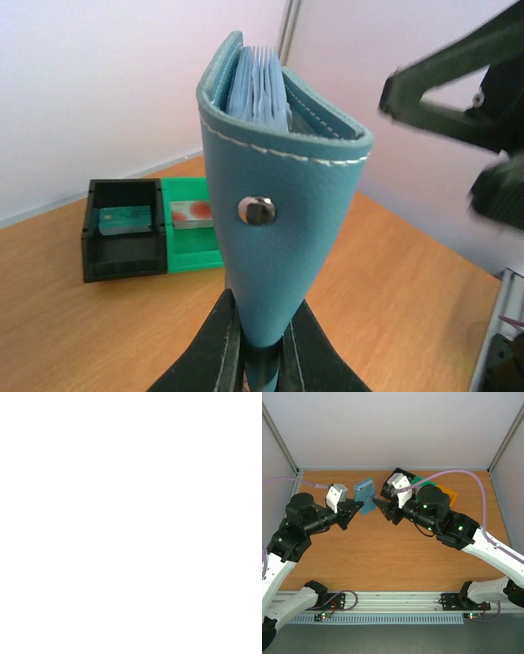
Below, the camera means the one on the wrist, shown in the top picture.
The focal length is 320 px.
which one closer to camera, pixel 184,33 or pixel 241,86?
pixel 241,86
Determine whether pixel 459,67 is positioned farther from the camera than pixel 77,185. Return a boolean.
False
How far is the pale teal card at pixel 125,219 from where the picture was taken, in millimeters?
587
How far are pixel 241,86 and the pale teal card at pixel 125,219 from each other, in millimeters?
571
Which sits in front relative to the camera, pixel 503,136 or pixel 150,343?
pixel 503,136
